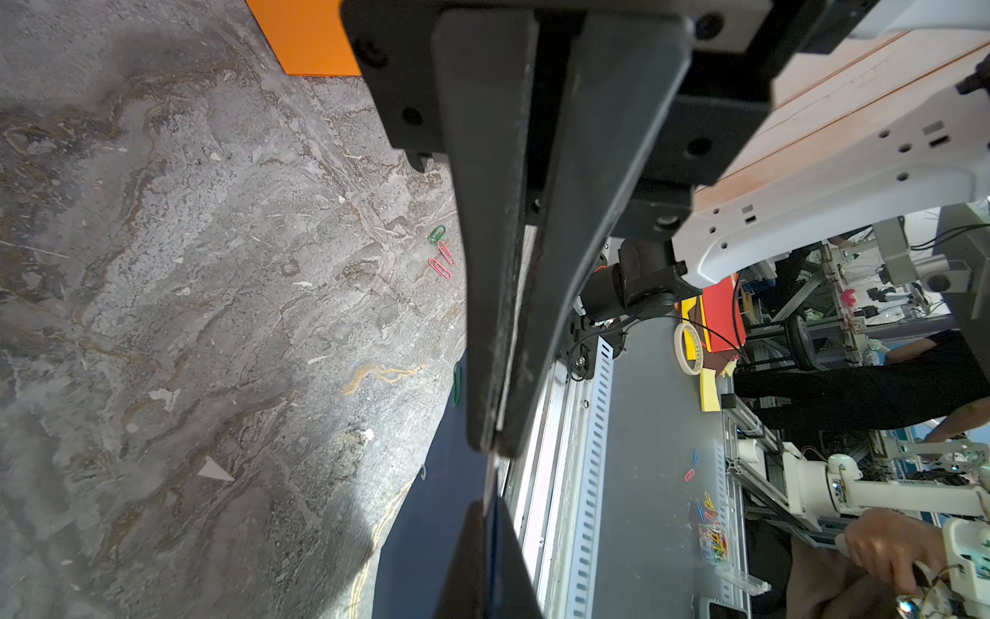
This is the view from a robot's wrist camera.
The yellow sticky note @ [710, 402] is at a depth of 26.0 in.
